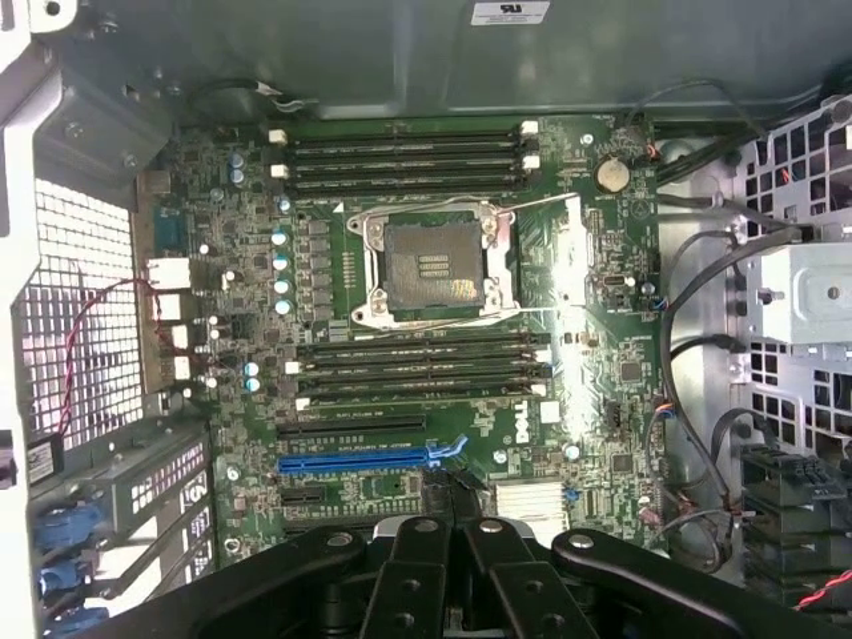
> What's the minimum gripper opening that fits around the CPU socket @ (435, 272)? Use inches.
3.3 inches.
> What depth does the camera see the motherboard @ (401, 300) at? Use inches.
12.6 inches.
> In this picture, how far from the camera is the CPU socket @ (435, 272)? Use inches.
12.6 inches.
